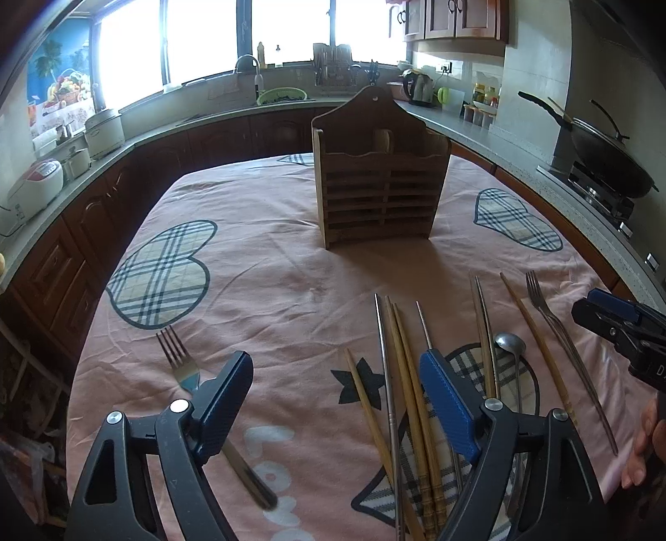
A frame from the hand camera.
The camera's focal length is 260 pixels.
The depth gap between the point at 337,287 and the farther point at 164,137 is 29.0 inches.
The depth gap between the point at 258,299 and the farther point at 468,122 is 26.9 inches.
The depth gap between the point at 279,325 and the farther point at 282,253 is 2.7 inches.
